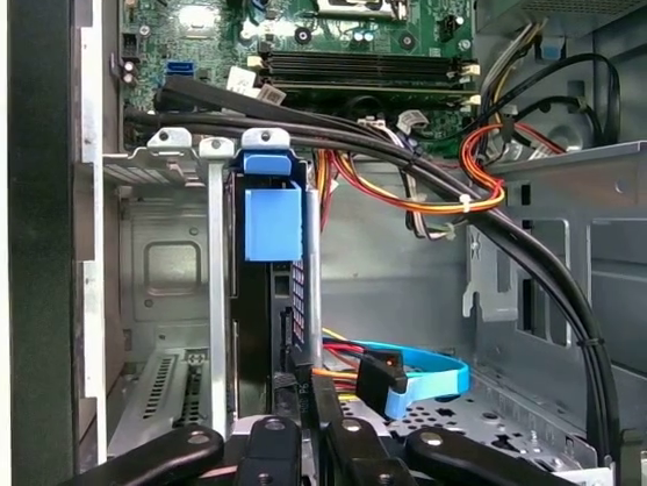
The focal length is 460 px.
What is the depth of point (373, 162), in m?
0.33
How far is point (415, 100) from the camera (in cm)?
30.3
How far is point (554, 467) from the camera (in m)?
0.19
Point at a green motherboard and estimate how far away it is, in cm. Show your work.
Pixel: (180, 20)
Edge pixels: (122, 32), (473, 32)
Size in the image = 473 - 122 = 351 px
Real size ≈ 24.5 cm
Distance = focal length · real size / size in the image = 460 · 24.5 / 351 = 32.1 cm
